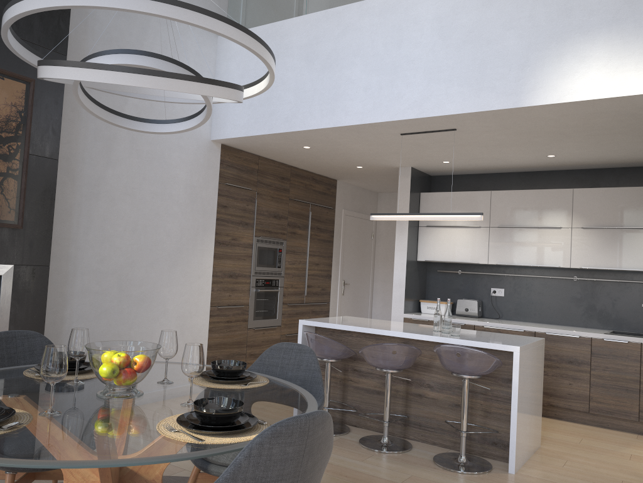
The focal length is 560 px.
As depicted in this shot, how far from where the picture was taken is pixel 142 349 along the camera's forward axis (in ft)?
7.39

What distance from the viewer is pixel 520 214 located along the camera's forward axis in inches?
231

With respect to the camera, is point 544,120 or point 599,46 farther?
point 544,120

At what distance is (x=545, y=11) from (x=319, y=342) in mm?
2902

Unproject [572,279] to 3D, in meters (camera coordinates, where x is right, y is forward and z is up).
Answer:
(2.63, 5.83, -0.40)

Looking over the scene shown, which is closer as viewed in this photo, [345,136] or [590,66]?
[590,66]

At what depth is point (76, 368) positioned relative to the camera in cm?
226

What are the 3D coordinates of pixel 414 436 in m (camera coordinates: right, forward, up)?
(0.72, 4.34, -1.52)

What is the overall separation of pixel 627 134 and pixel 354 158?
102 inches

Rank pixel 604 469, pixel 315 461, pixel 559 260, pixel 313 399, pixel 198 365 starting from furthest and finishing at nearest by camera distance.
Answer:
pixel 559 260, pixel 604 469, pixel 313 399, pixel 198 365, pixel 315 461

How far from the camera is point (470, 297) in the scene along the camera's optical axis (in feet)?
21.0

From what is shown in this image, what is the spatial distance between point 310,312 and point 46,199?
3.89m

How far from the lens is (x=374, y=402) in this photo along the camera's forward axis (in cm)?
456

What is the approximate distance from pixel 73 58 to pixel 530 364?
4136mm

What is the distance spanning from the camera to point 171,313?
5155mm

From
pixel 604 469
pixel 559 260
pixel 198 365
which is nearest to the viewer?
pixel 198 365

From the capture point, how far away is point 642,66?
3.49 metres

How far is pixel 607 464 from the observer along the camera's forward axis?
4.05 metres

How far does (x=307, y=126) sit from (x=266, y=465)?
3.78 meters

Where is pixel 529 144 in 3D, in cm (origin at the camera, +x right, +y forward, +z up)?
(184, 493, 86)

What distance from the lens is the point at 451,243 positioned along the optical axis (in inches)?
246

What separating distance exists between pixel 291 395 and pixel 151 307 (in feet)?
9.90

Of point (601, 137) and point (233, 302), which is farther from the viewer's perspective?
point (233, 302)
